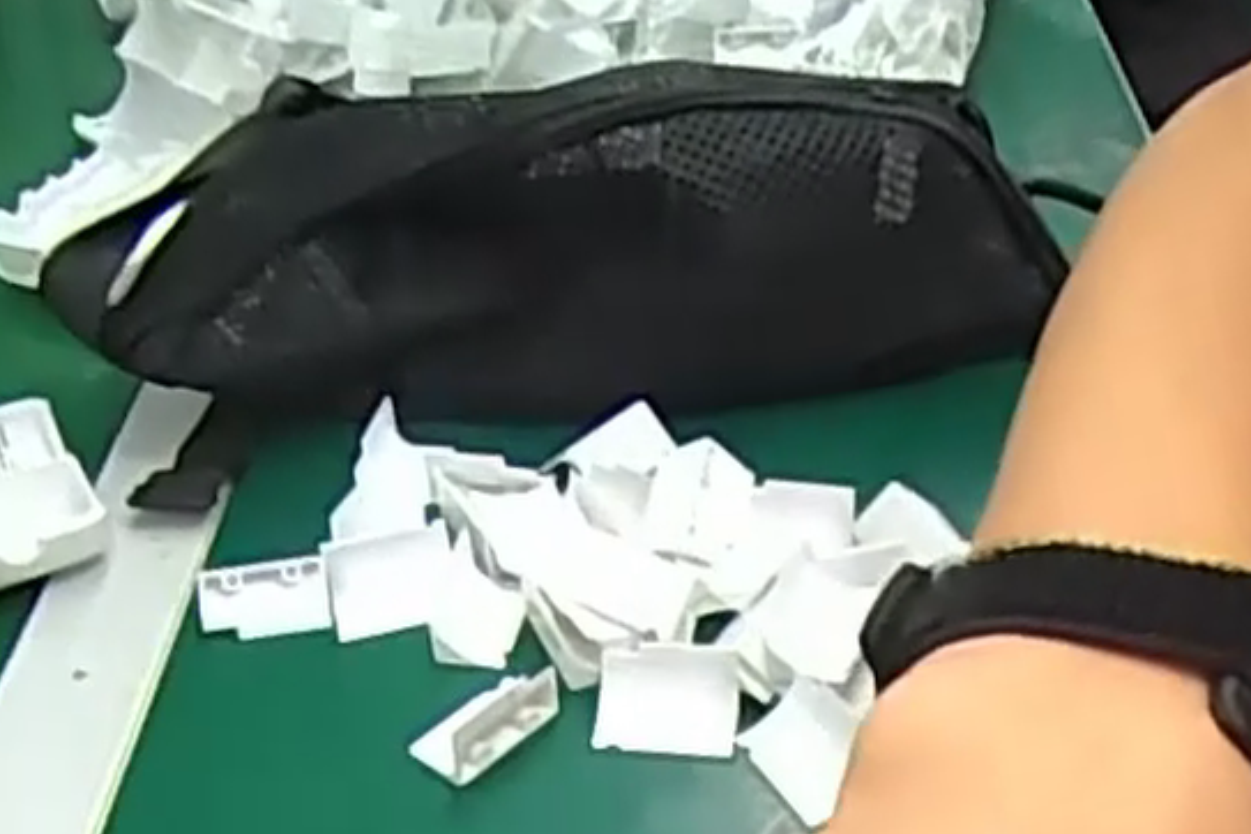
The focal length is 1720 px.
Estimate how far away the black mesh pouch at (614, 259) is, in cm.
50.0
